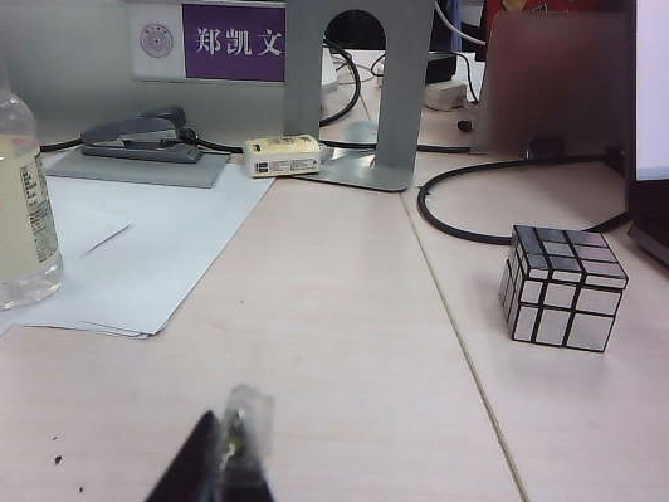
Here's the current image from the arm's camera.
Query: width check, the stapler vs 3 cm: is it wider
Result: Yes.
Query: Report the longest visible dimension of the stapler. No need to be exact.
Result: 11 cm.
